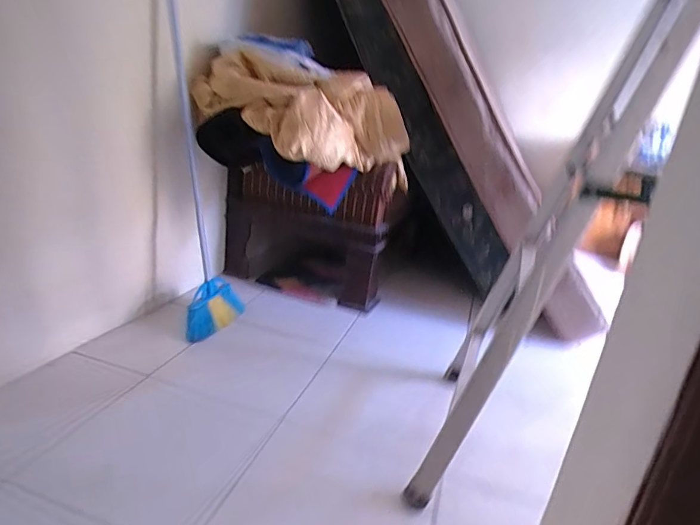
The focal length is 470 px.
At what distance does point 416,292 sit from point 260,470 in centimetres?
117.6

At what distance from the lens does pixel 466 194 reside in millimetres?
1817

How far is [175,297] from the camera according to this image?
5.412 ft

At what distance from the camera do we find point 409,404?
1200 mm

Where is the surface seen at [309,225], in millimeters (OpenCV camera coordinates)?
(-154, -140, 1757)

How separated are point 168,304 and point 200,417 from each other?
57.4 cm

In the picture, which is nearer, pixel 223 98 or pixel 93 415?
pixel 93 415

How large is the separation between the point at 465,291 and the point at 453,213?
38.9 centimetres

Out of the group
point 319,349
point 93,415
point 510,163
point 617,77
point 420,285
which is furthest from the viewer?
point 420,285

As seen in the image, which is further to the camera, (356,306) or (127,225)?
(356,306)

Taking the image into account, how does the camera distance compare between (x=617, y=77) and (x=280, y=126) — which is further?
(x=280, y=126)

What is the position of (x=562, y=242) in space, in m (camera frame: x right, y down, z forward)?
(0.342, -0.032, 0.752)

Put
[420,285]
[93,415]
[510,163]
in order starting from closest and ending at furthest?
[93,415] < [510,163] < [420,285]

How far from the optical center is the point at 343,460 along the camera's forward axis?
1.066m

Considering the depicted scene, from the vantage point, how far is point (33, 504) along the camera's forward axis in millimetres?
882

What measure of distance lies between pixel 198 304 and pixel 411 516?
913 mm

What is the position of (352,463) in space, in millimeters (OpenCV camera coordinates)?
(5, 453, 1056)

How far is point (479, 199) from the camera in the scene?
1766mm

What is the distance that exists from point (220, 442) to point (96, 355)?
482 mm

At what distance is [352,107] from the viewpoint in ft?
4.706

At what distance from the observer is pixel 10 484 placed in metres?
0.905

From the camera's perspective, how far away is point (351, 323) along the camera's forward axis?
5.419ft

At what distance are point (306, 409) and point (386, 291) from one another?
0.830 metres
